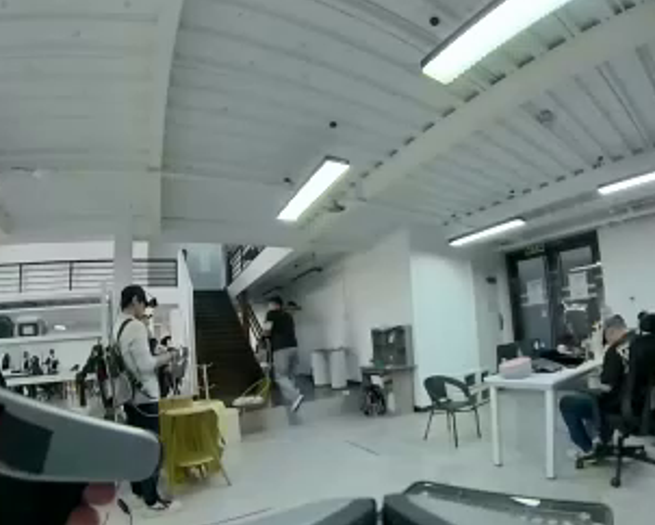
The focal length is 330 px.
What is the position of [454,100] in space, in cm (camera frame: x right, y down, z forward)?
(93.2, -128.9, 237.9)

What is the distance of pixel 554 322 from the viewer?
4.43 meters

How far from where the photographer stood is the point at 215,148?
2904 mm

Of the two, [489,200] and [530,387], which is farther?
[489,200]

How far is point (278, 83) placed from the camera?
2.23 metres

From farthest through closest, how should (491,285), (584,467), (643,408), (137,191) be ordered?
1. (491,285)
2. (137,191)
3. (584,467)
4. (643,408)

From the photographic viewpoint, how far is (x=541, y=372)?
2.21 meters

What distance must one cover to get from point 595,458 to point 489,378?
1087 millimetres

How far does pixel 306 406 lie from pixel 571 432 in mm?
3470

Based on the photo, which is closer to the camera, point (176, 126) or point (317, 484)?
point (317, 484)

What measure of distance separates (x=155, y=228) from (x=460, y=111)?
11.817 ft

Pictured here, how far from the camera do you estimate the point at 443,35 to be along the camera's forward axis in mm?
1798

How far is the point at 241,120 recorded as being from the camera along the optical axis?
258.3 cm

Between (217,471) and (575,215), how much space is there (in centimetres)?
549.4

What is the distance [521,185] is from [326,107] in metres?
2.68

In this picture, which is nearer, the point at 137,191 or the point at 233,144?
the point at 233,144

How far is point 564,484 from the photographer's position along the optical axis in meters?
1.53

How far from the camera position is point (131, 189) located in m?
3.20

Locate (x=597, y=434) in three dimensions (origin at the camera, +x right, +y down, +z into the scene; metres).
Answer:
(2.133, 1.289, 1.809)

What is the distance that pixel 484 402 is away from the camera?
4.16m

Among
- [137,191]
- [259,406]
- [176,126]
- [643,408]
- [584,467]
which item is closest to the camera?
[643,408]

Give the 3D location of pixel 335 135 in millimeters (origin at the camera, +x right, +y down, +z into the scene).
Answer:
(49, -1097, 2838)

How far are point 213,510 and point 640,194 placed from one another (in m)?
5.69
